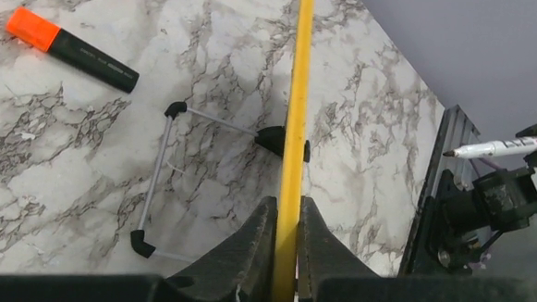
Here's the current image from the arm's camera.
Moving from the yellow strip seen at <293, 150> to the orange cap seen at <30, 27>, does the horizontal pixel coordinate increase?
No
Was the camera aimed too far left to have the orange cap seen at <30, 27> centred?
No
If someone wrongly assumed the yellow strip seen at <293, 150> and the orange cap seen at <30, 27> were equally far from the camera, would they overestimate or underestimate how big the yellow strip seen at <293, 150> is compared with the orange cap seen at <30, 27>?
Overestimate
